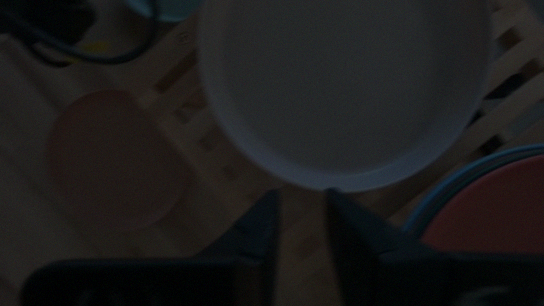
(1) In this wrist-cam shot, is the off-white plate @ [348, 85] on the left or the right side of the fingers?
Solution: With the gripper as reference, the off-white plate @ [348, 85] sits to the right.
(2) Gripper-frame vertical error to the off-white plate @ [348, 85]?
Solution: From the hand camera's perspective, the off-white plate @ [348, 85] is offset from the gripper centerline by 3.2 centimeters up.
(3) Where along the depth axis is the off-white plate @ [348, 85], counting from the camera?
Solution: The camera depth at the off-white plate @ [348, 85] is 19.6 centimeters.
